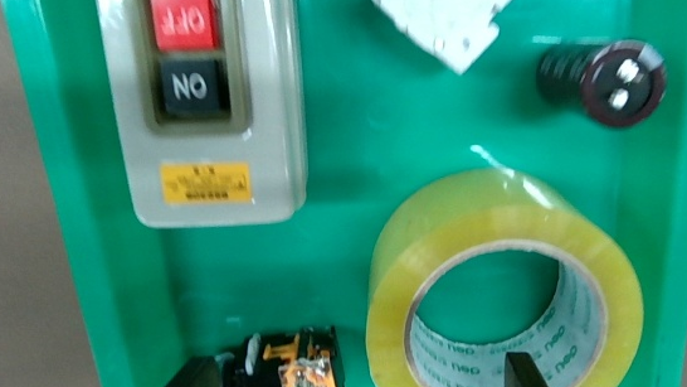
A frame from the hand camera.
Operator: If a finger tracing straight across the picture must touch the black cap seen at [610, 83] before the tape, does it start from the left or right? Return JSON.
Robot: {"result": "right"}
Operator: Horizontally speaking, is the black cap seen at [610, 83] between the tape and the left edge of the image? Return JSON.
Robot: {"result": "no"}
